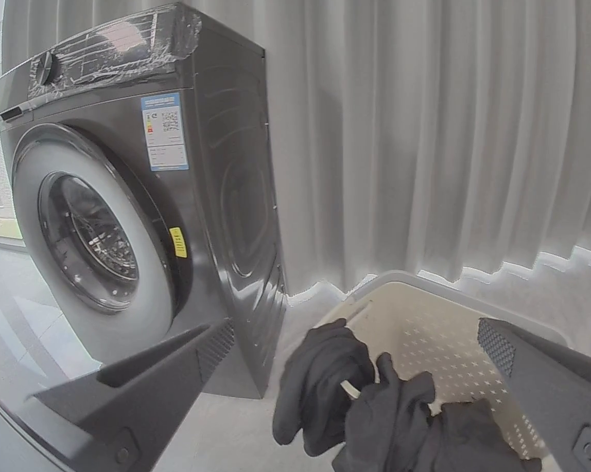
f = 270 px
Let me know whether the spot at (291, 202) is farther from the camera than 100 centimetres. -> No
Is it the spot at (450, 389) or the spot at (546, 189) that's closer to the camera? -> The spot at (450, 389)
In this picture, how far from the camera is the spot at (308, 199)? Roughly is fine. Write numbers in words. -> Eighty-eight centimetres
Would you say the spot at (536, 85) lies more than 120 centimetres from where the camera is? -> No
